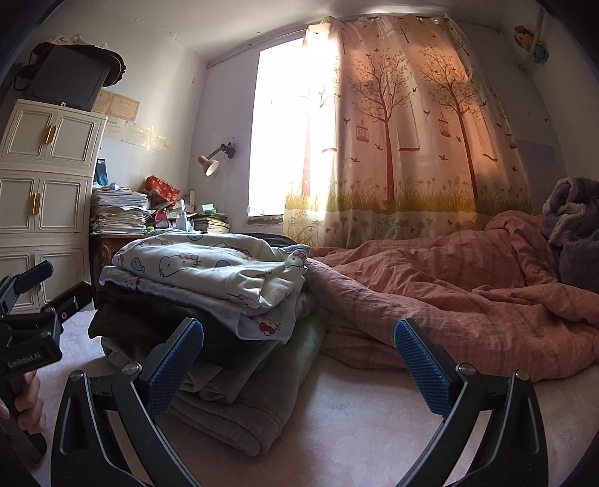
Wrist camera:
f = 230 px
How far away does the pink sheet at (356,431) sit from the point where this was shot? Its depth is about 0.174 meters.
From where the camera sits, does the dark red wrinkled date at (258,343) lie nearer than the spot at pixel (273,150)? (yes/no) I can't tell, because I don't see any dark red wrinkled date.
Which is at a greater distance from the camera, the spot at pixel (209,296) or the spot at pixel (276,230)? The spot at pixel (276,230) is further.
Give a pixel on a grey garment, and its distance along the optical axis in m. (240,408), 0.165 meters
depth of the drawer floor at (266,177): No drawer floor in view, so I can't say.
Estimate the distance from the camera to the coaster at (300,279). This photo doesn't show any coaster.
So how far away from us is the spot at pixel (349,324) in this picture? 0.352 meters, roughly.
